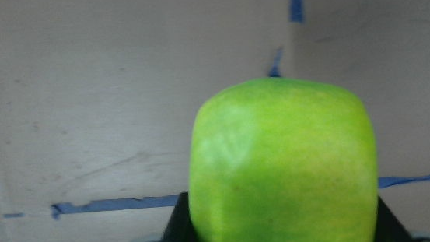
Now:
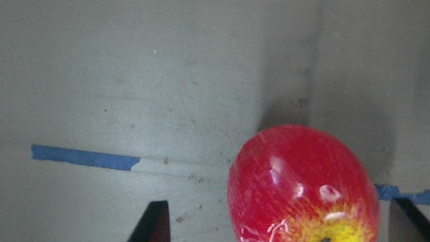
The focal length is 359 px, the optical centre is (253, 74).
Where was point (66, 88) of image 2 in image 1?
out of view
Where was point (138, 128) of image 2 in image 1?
out of view
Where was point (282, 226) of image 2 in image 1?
out of view
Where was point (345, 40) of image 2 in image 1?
out of view
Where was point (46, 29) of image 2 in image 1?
out of view
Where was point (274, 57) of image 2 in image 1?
out of view
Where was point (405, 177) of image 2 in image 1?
[76, 193]
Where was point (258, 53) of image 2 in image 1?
out of view
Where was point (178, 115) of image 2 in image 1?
out of view
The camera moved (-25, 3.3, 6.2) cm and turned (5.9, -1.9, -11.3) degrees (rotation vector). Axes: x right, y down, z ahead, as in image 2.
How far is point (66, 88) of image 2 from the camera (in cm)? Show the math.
Same point in image 1: out of view, so can't triangulate
Depth ~ 23.4 cm
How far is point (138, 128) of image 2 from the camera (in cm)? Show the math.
Same point in image 1: out of view, so can't triangulate
Depth ~ 23.4 cm
